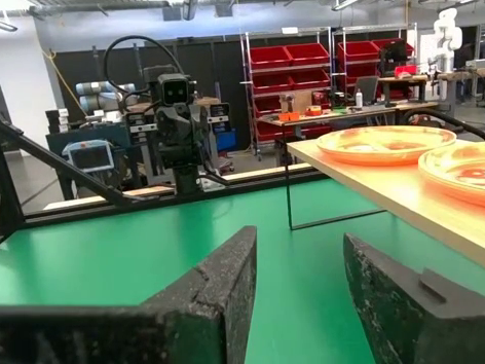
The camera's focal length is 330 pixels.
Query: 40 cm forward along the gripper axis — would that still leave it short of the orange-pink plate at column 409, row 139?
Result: no
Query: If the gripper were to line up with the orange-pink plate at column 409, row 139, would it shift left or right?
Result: right
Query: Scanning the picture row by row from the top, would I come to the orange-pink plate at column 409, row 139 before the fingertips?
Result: yes
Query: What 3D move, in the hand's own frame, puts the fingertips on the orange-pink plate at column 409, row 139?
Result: 16.5 cm to the right, 3.9 cm down, 29.6 cm forward
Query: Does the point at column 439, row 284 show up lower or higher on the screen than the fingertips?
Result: lower
